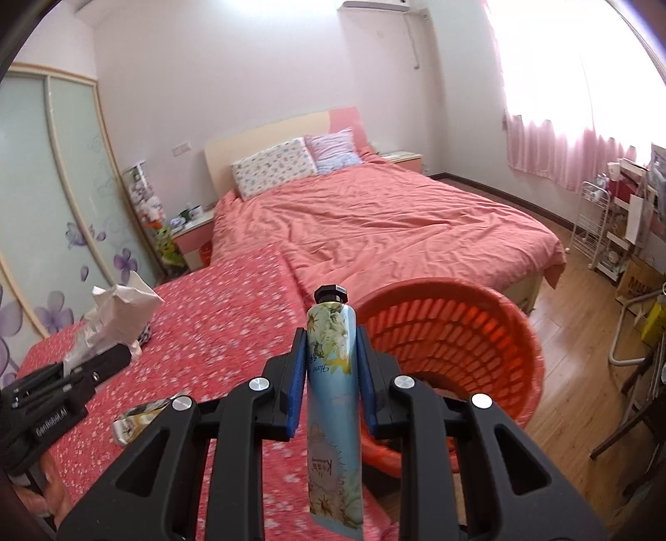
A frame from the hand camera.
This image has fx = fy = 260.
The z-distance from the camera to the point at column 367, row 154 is 214 centimeters.
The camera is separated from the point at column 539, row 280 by 90 centimeters.
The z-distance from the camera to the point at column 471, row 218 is 96 centimeters.
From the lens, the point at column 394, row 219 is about 109 centimeters away.
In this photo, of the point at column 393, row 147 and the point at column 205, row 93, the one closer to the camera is the point at column 205, row 93.
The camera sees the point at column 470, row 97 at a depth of 184 centimeters.
